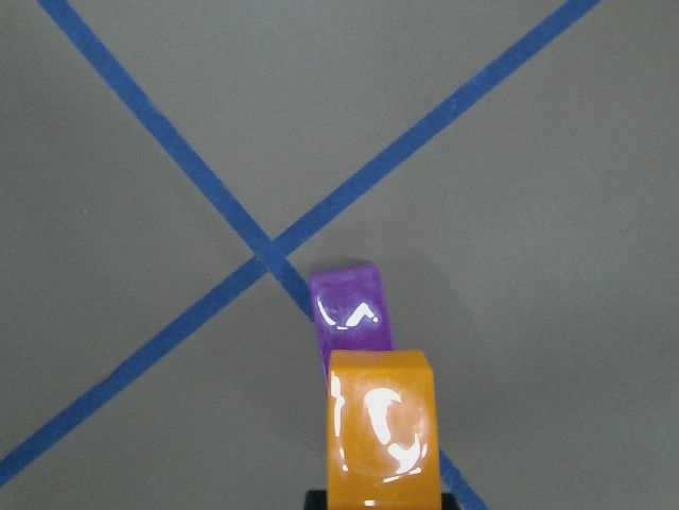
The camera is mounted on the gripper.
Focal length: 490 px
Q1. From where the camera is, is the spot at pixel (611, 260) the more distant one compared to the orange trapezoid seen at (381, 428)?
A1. Yes

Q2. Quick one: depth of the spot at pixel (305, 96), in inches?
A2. Approximately 8.8 inches

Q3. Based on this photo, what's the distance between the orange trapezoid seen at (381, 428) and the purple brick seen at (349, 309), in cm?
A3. Approximately 6.5 centimeters

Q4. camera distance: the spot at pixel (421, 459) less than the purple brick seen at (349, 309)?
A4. Yes

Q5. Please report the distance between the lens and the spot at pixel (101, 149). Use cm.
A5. Approximately 22.0 centimeters

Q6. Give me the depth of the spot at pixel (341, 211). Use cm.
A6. Approximately 22.7 centimeters

